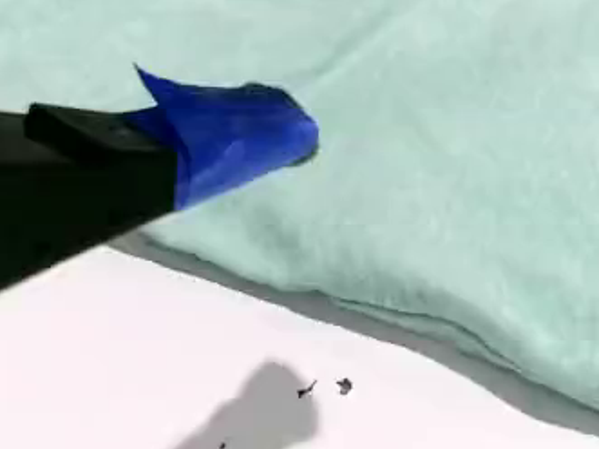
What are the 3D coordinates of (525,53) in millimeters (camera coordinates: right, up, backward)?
(65, 54, -214)

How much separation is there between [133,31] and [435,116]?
3.78 inches

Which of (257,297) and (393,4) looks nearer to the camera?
(257,297)

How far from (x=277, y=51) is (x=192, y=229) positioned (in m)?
0.075

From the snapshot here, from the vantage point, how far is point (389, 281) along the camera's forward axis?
15.9 centimetres

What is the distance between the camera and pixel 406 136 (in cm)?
19.0

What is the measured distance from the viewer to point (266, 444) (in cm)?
14.0

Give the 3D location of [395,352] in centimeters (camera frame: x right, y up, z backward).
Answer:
(1.8, -2.6, -15.0)

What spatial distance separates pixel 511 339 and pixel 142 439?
0.224 ft

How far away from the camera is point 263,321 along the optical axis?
15.7 centimetres

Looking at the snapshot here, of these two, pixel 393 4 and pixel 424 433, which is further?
pixel 393 4

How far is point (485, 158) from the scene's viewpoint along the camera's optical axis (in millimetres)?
183

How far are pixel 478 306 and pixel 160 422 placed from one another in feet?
0.205

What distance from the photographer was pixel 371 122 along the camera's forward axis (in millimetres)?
195

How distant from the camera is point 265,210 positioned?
17.5 centimetres

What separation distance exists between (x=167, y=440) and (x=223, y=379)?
0.047 feet

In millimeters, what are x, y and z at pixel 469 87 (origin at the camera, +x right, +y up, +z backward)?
(46, 41, -204)

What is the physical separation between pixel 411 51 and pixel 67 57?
3.77 inches

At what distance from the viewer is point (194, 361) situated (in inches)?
5.98

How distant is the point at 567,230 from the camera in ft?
0.544

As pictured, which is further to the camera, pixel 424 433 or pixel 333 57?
pixel 333 57
